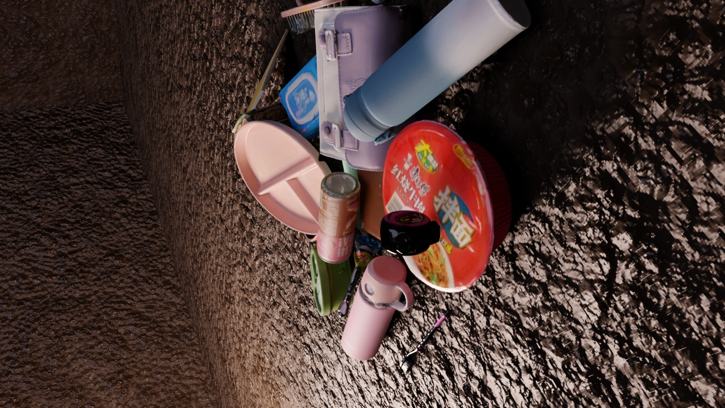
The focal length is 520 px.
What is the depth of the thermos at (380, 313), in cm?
79.5
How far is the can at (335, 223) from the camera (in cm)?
78.6
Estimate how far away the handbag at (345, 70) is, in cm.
67.5
